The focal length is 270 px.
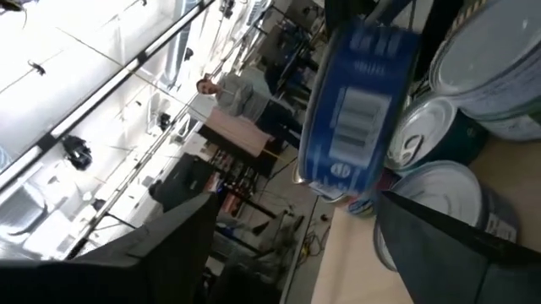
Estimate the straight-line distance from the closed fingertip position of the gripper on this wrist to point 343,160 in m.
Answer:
0.027

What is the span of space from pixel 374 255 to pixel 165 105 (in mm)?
4929

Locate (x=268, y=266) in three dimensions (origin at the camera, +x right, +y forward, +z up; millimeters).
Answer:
(-47, 2791, -1143)

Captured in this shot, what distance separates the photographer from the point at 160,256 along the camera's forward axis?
63 millimetres

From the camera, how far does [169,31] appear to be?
124.50 inches

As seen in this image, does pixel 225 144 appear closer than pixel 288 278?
No

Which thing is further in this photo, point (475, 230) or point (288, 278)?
point (288, 278)

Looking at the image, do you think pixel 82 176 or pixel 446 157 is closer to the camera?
pixel 446 157

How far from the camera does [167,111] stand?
15.451 ft

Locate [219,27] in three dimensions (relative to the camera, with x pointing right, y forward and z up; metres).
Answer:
(-0.848, 4.308, 2.014)

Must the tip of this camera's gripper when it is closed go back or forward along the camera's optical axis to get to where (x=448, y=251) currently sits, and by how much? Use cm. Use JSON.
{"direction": "back", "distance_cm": 4.1}

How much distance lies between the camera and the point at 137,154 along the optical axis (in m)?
4.417

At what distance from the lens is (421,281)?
3.14 inches

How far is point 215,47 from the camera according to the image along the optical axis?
4.367 m

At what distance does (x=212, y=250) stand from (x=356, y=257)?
2.653 metres

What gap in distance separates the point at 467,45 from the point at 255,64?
172.46 inches

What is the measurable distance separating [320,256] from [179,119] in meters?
3.514

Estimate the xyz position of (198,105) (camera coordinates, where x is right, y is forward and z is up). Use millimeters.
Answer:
(-1300, 4758, 848)

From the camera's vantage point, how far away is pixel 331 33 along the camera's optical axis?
12.7 centimetres

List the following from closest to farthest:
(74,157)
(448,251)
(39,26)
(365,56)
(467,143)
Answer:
1. (448,251)
2. (365,56)
3. (467,143)
4. (39,26)
5. (74,157)

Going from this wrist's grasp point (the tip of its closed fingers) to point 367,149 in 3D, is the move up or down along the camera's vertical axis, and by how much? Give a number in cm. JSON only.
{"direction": "up", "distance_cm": 2.1}

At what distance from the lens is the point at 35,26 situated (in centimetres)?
244.5

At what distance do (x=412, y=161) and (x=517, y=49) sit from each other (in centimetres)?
10.3

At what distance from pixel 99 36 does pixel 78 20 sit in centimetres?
30.9

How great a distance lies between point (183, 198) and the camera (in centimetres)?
295.3

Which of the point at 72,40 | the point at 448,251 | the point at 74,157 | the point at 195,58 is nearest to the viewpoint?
the point at 448,251

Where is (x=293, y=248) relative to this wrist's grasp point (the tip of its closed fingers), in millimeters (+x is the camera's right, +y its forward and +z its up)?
(201, 2668, -937)
